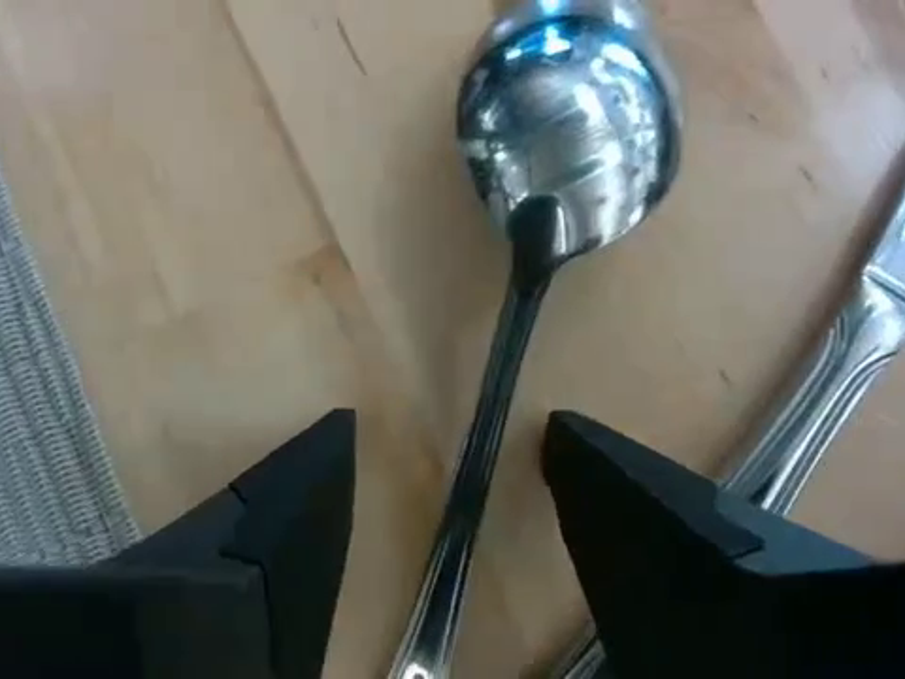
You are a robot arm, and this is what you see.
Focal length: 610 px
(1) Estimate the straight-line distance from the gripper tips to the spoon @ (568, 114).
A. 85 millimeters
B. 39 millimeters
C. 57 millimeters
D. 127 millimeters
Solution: C.
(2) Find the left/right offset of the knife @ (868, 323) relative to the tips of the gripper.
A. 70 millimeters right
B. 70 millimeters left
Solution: A.
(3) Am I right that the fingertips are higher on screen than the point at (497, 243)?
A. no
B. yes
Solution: A.
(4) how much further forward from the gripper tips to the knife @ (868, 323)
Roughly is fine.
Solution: 6 millimeters.
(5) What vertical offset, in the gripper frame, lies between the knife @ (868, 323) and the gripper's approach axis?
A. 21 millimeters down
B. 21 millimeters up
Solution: B.
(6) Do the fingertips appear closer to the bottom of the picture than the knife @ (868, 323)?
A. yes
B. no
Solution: A.
